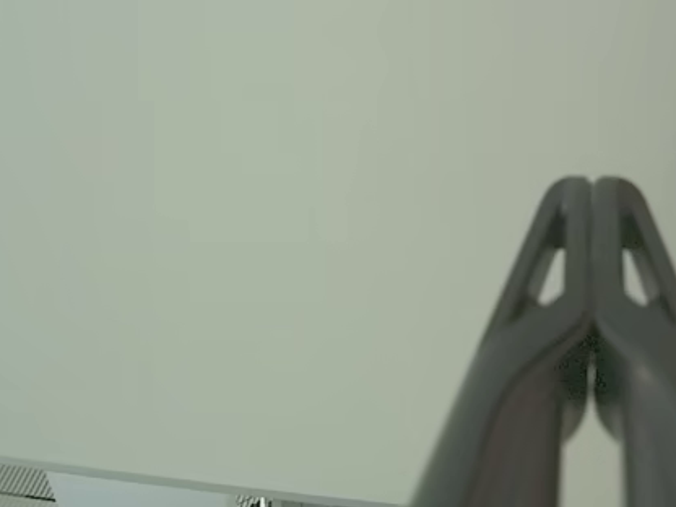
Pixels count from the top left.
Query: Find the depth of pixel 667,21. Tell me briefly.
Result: 0.657 metres or so.
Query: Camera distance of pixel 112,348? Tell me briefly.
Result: 1.169 metres.
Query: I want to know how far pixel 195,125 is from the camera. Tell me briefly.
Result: Approximately 0.884 metres.
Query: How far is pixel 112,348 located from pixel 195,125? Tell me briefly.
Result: 0.401 metres or so.
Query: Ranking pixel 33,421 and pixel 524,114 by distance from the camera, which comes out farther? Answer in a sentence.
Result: I'd go with pixel 33,421.
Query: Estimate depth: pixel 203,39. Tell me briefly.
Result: Maybe 0.806 metres.
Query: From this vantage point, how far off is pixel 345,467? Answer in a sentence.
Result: It's about 1.268 metres away.
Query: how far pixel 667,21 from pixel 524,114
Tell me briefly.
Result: Roughly 0.172 metres in a straight line.
